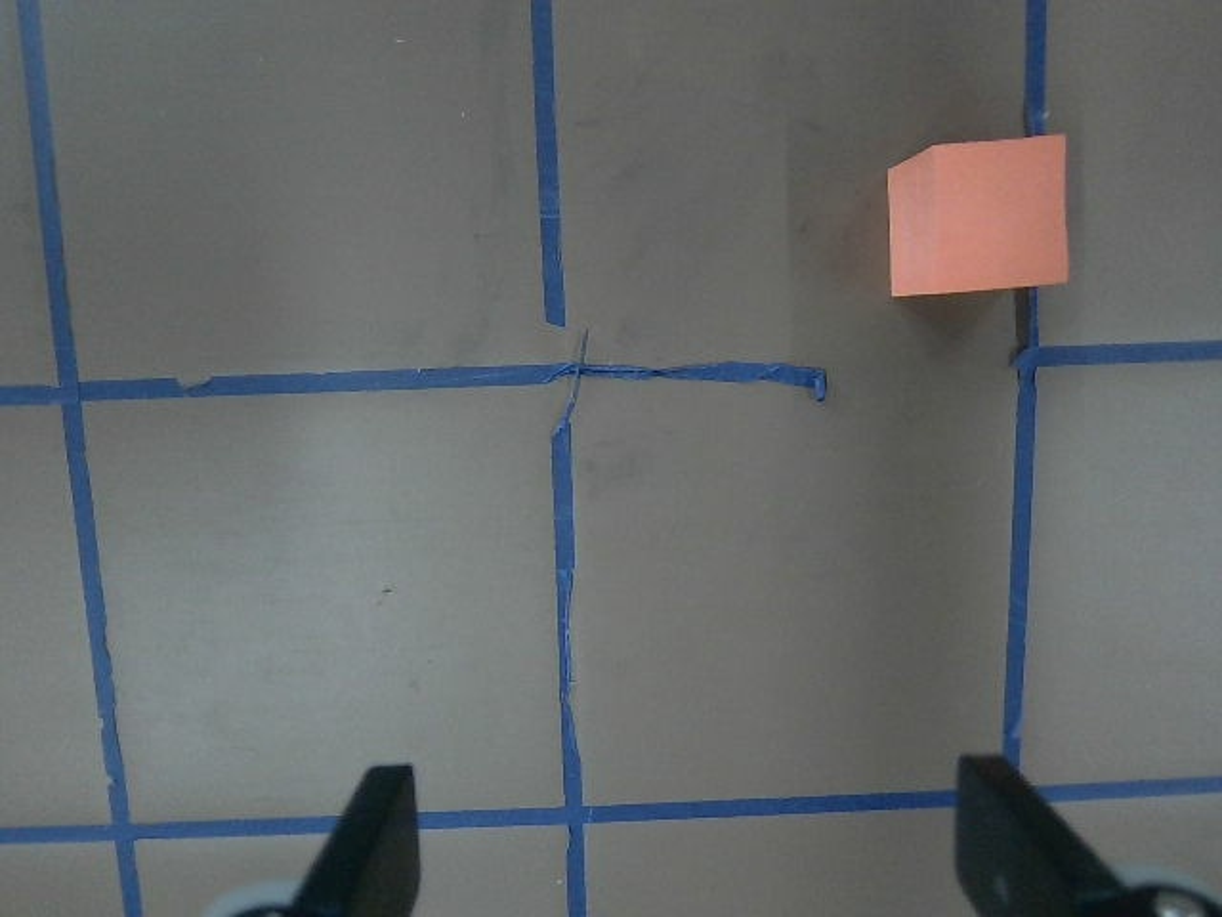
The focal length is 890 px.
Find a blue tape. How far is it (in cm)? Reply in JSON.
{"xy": [541, 71], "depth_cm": 42.1}
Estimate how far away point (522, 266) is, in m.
0.435
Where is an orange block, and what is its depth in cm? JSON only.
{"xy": [978, 209], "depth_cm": 37.8}
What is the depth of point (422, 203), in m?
0.430
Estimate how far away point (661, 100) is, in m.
0.424
